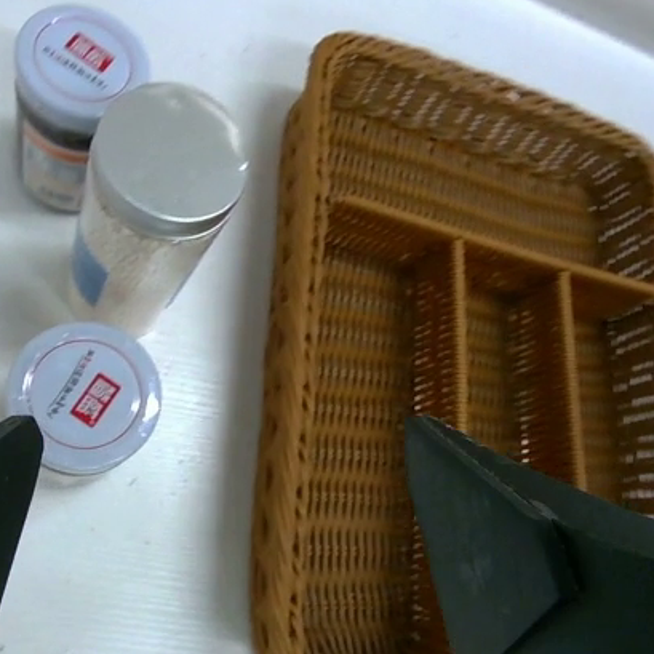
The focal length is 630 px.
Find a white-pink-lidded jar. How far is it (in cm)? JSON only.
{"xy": [82, 58], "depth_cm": 28.5}
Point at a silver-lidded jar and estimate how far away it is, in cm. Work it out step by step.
Location: (167, 165)
Opposite edges: (88, 188), (220, 229)
Apparent size = √((220 − 88)² + (229 − 188)²) = 138 px
Physical size ≈ 5.1 cm
Distance = focal length × physical size / apparent size = 630 × 5.1 / 138 = 23.3 cm
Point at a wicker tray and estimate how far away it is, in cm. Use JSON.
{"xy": [477, 274], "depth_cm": 41.9}
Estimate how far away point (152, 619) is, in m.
0.324
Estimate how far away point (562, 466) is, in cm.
37.6
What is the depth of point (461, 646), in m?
0.112
